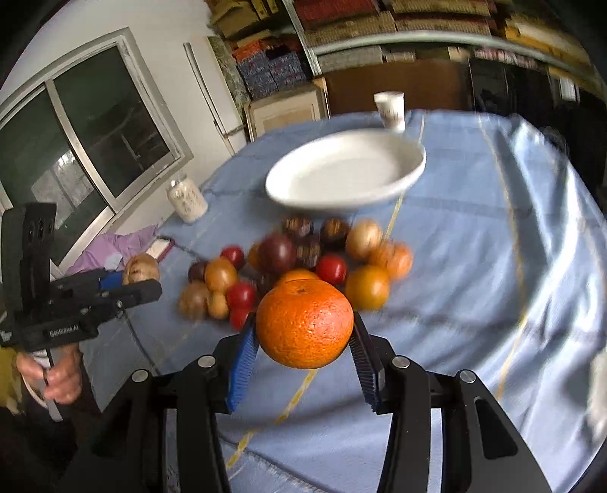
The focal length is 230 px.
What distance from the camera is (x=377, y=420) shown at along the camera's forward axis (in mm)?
123

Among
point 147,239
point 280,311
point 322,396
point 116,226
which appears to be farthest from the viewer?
point 116,226

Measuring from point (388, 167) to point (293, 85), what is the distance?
4.697 feet

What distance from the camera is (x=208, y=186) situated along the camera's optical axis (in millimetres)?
547

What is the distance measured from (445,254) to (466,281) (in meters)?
0.039

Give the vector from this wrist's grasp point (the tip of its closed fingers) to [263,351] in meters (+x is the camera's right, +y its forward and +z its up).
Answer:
(-0.039, 0.069, -0.048)

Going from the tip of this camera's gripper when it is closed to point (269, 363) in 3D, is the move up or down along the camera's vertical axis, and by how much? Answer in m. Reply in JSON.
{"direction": "down", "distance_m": 0.055}

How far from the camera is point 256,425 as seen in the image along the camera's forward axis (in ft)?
0.461

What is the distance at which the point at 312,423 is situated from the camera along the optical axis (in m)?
0.132

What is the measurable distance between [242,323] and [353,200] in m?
0.176

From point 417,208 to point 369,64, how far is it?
1253 mm

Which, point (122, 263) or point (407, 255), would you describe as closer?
point (407, 255)

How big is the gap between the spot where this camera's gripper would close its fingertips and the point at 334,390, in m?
0.071

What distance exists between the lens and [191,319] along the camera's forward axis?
0.840ft

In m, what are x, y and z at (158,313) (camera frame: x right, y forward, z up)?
(-0.213, 0.284, -0.080)

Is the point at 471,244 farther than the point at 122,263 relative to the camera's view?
No

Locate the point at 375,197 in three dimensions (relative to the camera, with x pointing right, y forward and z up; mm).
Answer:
(81, 252, 71)

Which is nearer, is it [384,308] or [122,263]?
[384,308]

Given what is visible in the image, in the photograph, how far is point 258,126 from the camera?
1473 millimetres

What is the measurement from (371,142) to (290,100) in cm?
120.3

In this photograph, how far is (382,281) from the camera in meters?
0.185

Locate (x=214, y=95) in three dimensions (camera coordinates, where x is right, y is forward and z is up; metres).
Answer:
(-0.636, 1.257, 1.150)

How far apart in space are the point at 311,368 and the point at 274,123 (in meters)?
1.651

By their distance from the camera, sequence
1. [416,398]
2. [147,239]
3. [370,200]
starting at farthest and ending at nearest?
1. [147,239]
2. [370,200]
3. [416,398]

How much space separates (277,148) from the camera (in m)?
0.586

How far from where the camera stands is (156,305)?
0.299 m

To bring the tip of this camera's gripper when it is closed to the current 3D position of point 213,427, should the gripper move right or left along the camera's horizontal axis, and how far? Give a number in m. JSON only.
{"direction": "left", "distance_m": 0.028}
